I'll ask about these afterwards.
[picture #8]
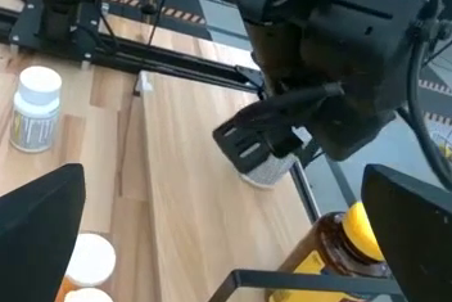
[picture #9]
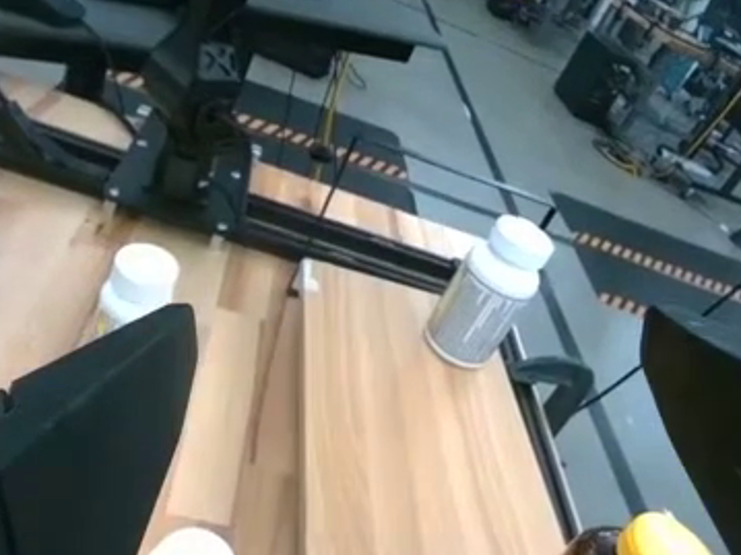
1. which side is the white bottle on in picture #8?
Left.
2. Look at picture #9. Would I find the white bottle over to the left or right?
Right.
